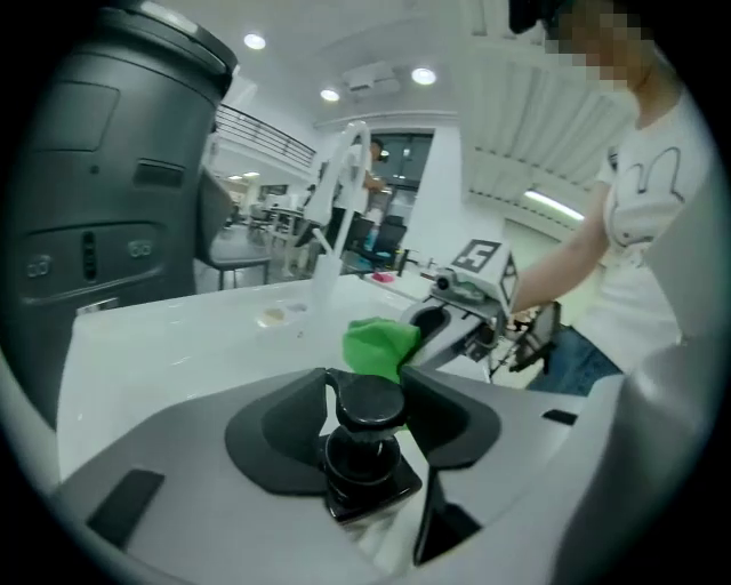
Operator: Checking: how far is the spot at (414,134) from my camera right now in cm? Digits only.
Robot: 415
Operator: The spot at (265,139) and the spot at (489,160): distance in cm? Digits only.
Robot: 583
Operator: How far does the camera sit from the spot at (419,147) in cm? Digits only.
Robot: 419
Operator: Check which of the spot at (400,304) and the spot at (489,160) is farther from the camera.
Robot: spot at (489,160)
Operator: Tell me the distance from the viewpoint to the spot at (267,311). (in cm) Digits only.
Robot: 30
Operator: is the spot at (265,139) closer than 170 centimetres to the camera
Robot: No
